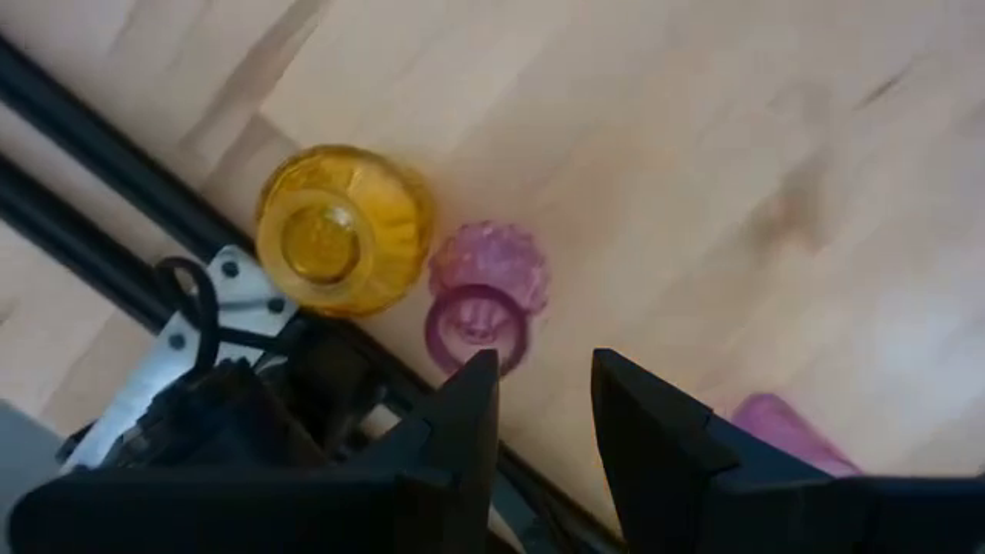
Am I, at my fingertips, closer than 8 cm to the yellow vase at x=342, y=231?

No.

